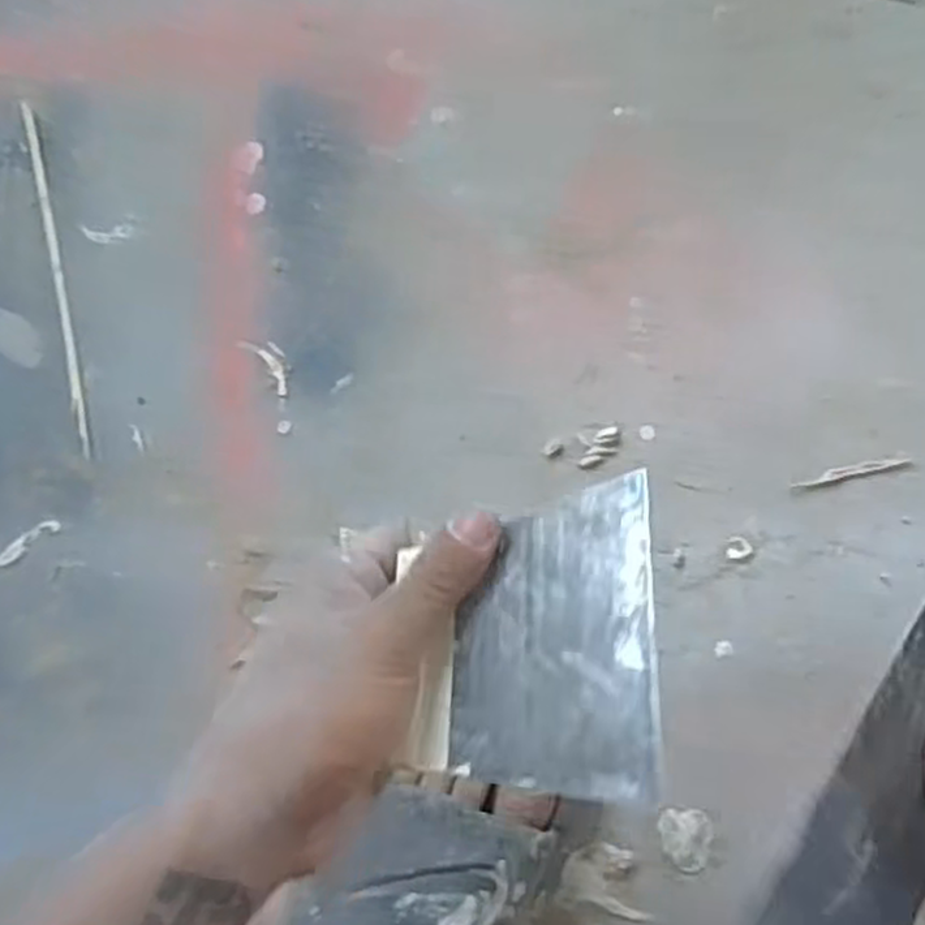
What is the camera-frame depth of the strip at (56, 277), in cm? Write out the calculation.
Edge pixels: (27, 102), (87, 460)
True size across the view: about 21.4 cm
Apparent size = sqrt((87 - 27)^2 + (460 - 102)^2) = 363 px
Focal length: about 970 px
Depth = focal length * true size / apparent size = 970 * 21.4 / 363 = 57.2 cm
